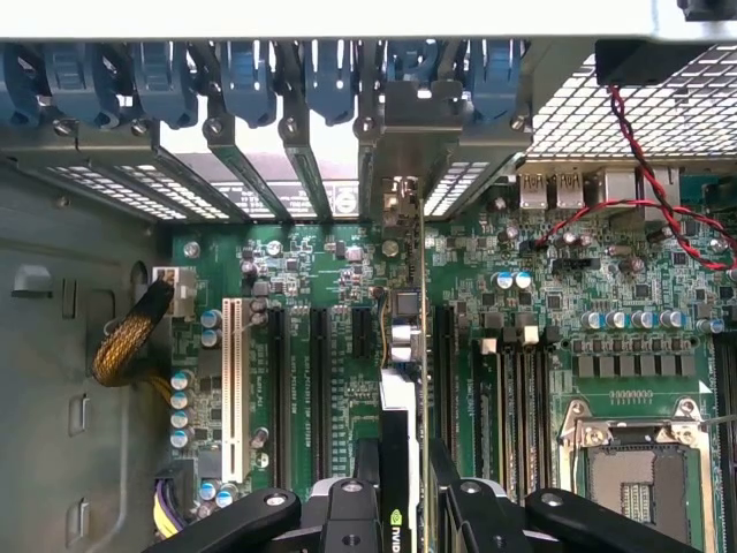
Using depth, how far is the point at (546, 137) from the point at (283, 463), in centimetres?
Roughly 18.9 cm.
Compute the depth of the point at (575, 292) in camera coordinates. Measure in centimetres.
Approximately 23.0 cm.
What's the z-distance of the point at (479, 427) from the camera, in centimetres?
22.5 cm, roughly.
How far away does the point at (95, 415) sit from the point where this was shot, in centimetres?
17.5 cm from the camera.
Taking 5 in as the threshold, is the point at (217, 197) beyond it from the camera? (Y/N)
Y
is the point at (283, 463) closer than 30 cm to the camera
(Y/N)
Y
